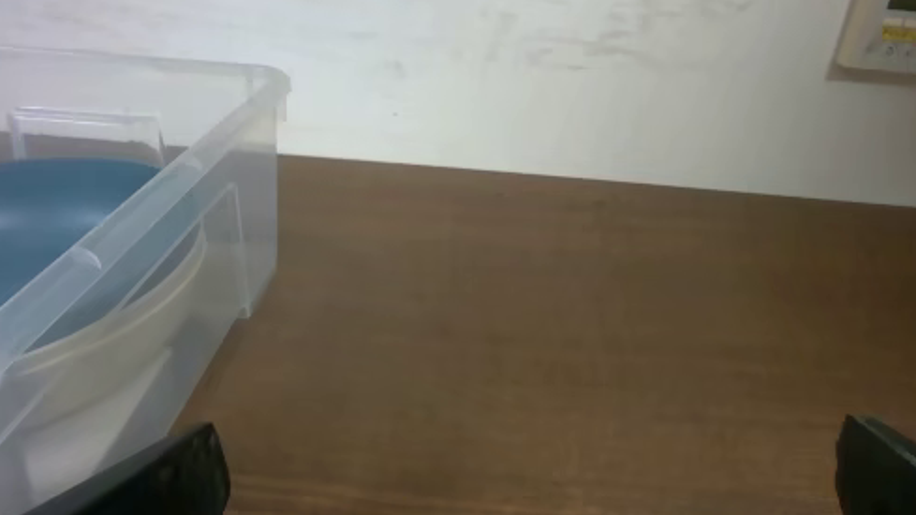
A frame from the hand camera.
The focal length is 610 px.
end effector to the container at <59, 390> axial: 8.4 centimetres.
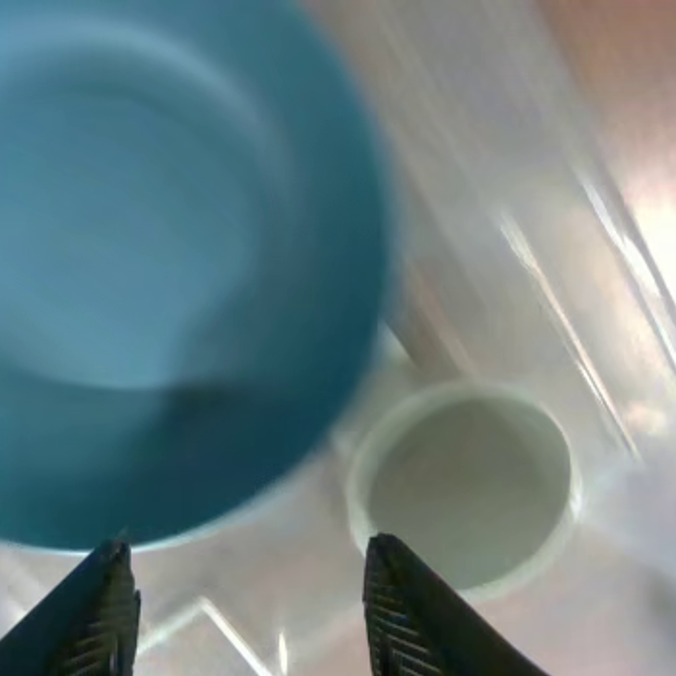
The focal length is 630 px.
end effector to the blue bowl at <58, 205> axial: 16.7 centimetres.
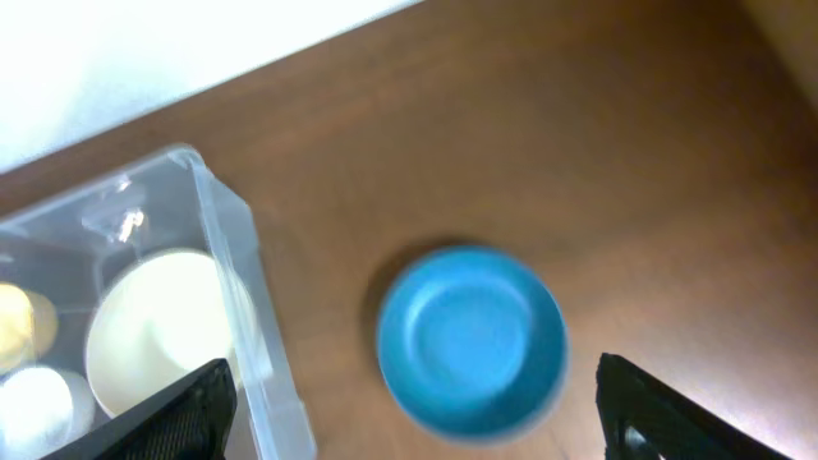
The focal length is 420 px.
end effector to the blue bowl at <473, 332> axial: 32.4 centimetres.
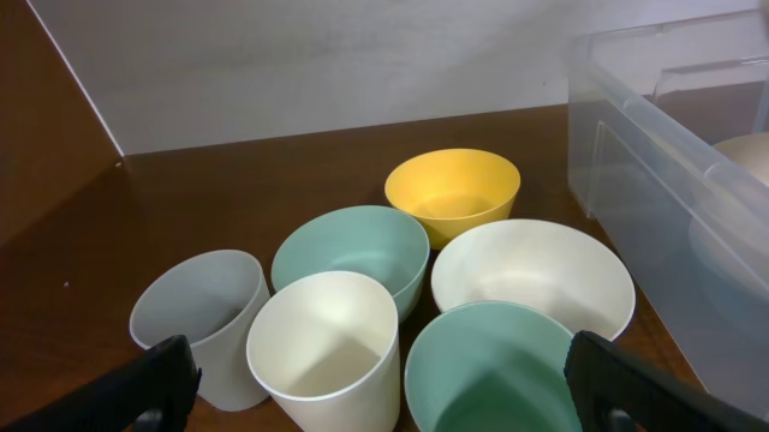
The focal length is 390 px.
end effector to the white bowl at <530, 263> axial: 17.9 centimetres.
